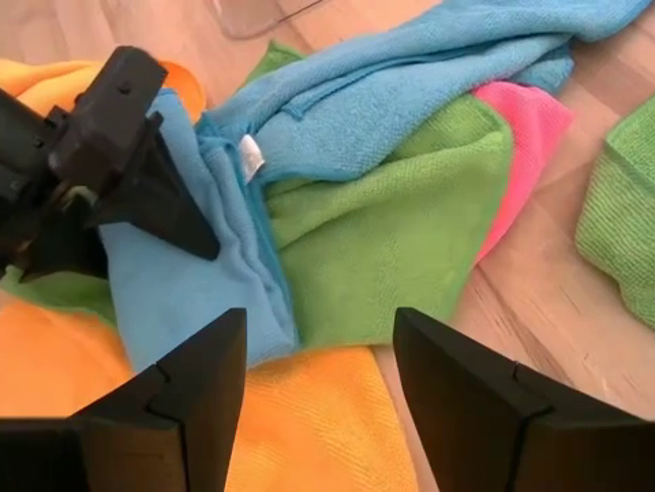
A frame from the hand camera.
Where along the depth axis is the spot at pixel x=330, y=138, counting from the camera, in inches?

about 9.0 in

In this image, is the spot at pixel x=194, y=59 over 30 in away from the camera? Answer yes or no.

no

Distance of the spot at pixel x=339, y=347 from the lens, in inches?

about 9.1 in

What's the depth of the spot at pixel x=564, y=99 in this frame, in inches?

about 10.8 in

Distance from camera to the spot at pixel x=452, y=455: does it exceed 2 in? Answer yes or no.

yes

What's the distance to the spot at pixel x=487, y=67 from the camera position, in inches?

about 9.4 in

i need the depth for the spot at pixel x=362, y=204
Measure in inches.

about 8.9 in

